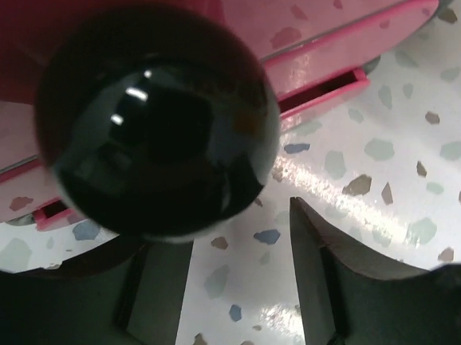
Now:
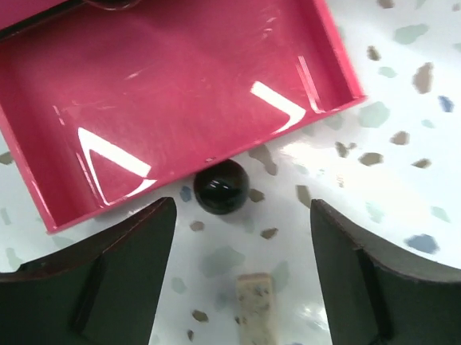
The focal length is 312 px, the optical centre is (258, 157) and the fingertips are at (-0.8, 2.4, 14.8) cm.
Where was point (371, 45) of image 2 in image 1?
[419, 160]
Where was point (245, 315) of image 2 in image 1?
out of view
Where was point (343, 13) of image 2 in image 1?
[393, 127]
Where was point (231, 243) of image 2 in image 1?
out of view
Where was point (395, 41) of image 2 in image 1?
[441, 156]
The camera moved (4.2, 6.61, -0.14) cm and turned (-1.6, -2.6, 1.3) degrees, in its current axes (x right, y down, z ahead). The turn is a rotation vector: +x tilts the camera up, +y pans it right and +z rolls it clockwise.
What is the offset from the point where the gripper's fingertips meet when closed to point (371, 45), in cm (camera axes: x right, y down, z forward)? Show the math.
Match in image 1: (419, 160)
Lens distortion: small
With the camera's turn undone = (419, 160) rotated by (1.6, 2.6, -1.3) degrees = (437, 147)
Parallax in y = 147 - 45 = 102 px
Pixels from centre = 147 - 157 = -10 px
Depth = (focal length * move down - pixels from centre * move ahead) / parallax = (312 * 6.61 - (-10) * (-0.14)) / 102 = (2062.32 - 1.4) / 102 = 2060.92 / 102 = 20.2 cm
Right of the camera = (x - centre x) * depth / focal length = (371 - 258) * 20.2 / 312 = 7.3 cm
Down from the camera = (y - centre y) * depth / focal length = (45 - 157) * 20.2 / 312 = -7.3 cm
From the fingertips = (right, down, depth) - fingertips = (7.3, -7.3, 20.2) - (-0.8, 2.4, 14.8) = (8.1, -9.7, 5.4) cm
Between the fingers? no
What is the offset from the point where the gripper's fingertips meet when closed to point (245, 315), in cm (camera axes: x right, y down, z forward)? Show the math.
Match in image 1: out of view, so can't triangulate
Depth by eye: about 17.5 cm
Right of the camera: about -0.8 cm
Down from the camera: about 9.0 cm
From the fingertips = (right, down, depth) - fingertips = (-0.8, 9.0, 17.5) - (-0.8, 2.4, 14.8) = (0.0, 6.6, 2.7) cm
Between the fingers? no
